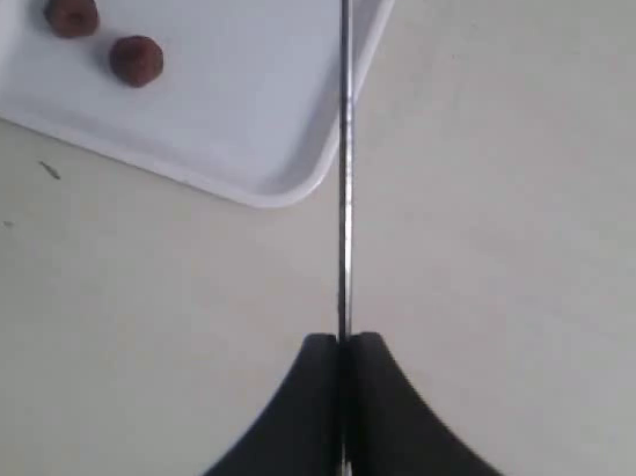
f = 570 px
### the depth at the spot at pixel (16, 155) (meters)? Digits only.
0.289

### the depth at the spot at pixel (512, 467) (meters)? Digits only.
0.262

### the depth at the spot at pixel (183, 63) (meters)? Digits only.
0.294

